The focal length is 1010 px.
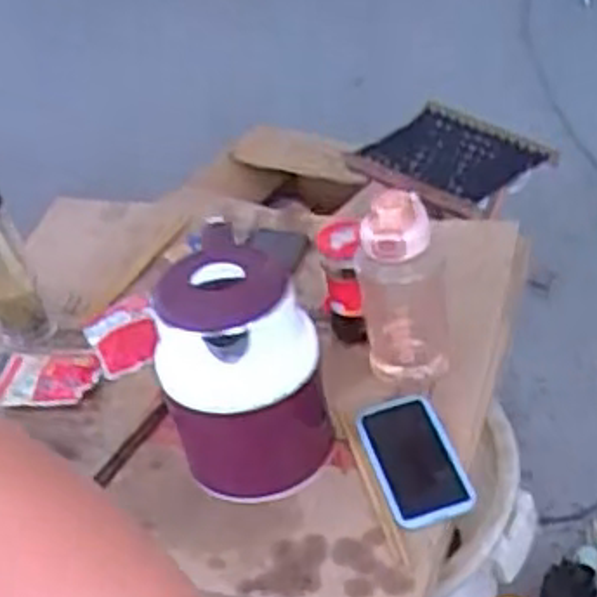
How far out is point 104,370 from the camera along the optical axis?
4.008 ft

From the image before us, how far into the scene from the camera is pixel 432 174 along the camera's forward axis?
1.94 meters

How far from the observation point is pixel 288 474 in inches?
44.36

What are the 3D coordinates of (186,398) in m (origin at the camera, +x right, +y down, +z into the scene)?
(-0.105, 0.096, 0.968)

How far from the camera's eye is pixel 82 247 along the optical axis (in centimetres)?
148.3

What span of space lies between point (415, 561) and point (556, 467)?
79.8 cm

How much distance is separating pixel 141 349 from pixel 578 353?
2.733 feet

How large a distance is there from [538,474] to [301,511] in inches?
29.81

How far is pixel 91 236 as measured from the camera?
146.9 centimetres

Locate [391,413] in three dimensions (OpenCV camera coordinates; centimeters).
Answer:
(10.1, 12.6, 108.3)

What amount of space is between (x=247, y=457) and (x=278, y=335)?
260 mm

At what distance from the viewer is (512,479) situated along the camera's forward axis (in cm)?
103.4

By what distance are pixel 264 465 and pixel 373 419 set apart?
0.481ft

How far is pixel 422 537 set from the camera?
946mm

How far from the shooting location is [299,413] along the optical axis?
1.06 metres

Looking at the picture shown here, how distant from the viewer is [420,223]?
1032 millimetres

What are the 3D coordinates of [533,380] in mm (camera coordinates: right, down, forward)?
(406, 142, 1709)
